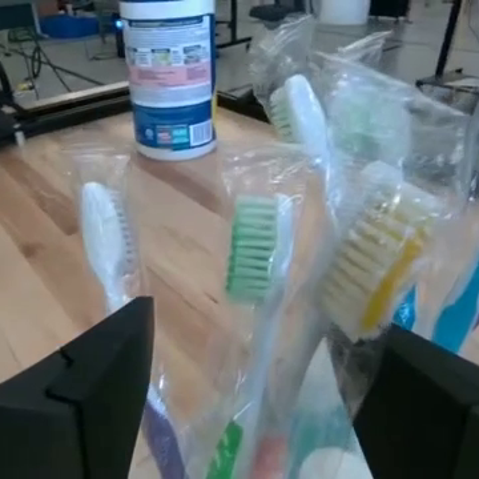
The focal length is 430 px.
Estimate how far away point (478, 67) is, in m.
3.665
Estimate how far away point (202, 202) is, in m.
0.454
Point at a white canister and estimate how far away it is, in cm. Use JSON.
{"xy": [168, 27], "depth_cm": 45.5}
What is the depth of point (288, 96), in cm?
14.2
